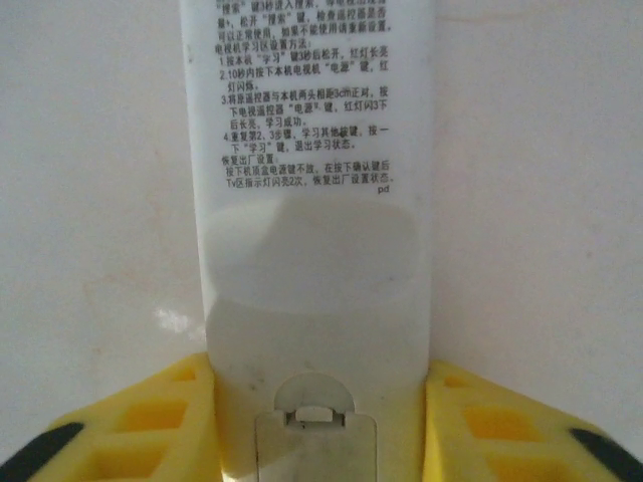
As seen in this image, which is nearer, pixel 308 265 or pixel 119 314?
pixel 308 265

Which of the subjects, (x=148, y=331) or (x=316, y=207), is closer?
(x=316, y=207)

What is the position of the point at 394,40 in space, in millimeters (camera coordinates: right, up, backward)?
(13, 35, -69)

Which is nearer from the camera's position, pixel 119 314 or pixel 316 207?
pixel 316 207

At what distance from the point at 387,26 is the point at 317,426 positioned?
3.06 inches

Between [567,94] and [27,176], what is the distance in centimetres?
12.6

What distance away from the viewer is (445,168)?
89 millimetres

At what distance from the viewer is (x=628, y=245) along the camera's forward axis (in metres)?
0.089

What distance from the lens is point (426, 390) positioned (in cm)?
7.8

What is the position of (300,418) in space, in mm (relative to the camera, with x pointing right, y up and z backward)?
(-4, -36, -80)

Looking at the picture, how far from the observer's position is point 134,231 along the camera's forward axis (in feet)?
0.312

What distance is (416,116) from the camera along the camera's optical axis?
7.1 centimetres

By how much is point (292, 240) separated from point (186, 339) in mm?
45

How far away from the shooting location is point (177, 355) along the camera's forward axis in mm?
99

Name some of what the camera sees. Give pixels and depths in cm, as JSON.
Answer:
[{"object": "remote control", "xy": [316, 251], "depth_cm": 7.5}, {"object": "rectangular panel", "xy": [316, 447], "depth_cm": 8.0}]

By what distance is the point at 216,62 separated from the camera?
7.2 centimetres

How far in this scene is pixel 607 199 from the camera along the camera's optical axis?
0.288 ft

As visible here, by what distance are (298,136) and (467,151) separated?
0.040 metres
